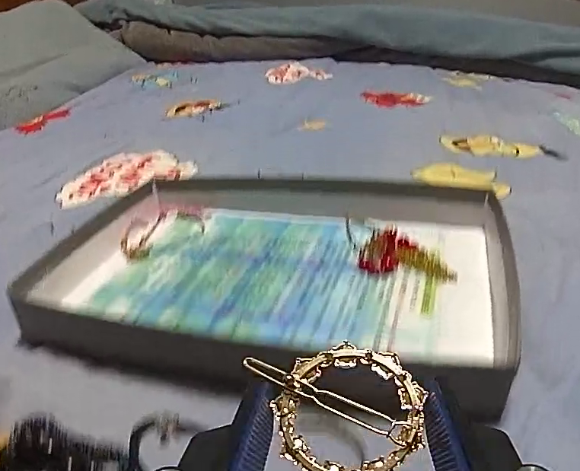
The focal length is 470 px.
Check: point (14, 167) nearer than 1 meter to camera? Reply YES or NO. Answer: YES
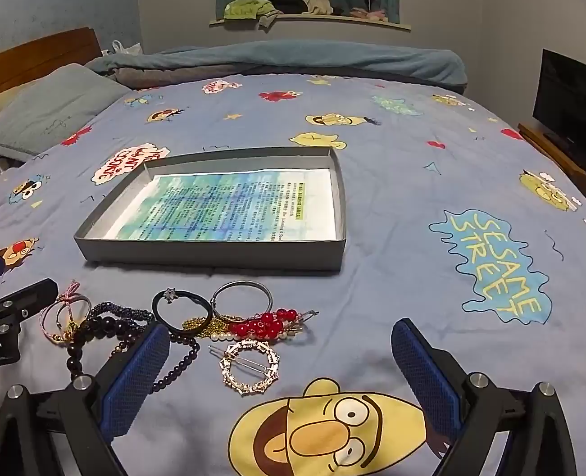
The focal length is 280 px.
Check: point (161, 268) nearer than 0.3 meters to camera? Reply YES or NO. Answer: YES
